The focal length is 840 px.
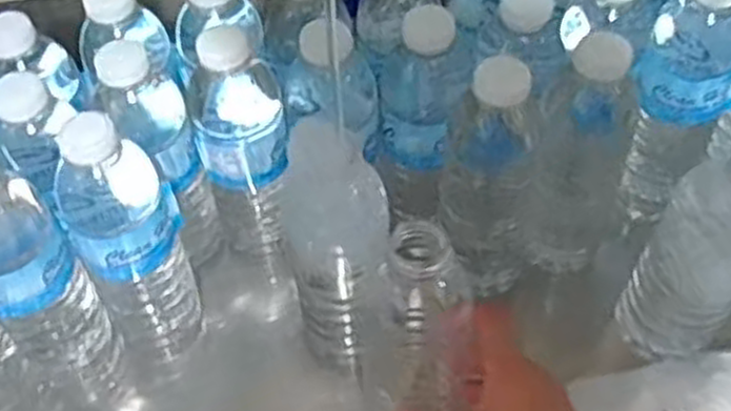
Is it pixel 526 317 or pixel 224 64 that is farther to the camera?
pixel 526 317

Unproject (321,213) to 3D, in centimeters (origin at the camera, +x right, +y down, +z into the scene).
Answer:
(-2.5, 0.4, 46.1)

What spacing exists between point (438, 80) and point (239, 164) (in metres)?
0.14

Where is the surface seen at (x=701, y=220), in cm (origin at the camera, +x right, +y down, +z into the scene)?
(18.3, 0.8, 47.0)

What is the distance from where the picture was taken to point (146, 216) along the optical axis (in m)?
0.50

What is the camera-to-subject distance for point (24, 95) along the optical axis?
48.8 centimetres

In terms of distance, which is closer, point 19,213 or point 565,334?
point 19,213

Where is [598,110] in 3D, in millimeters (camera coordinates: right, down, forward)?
(139, -57, 505)

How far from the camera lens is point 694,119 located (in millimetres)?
574

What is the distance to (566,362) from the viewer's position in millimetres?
612

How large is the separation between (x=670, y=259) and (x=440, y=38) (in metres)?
0.19

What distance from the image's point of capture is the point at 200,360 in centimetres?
64.5

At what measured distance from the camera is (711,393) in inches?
19.97

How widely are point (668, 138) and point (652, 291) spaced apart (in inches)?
5.86

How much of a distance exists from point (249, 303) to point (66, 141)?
0.25 metres

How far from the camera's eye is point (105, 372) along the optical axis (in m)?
0.59

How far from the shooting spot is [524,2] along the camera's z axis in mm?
506

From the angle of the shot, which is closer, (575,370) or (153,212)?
(153,212)

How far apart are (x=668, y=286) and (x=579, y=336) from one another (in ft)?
0.42

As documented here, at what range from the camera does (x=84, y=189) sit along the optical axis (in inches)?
19.07

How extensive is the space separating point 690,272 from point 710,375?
0.231 feet
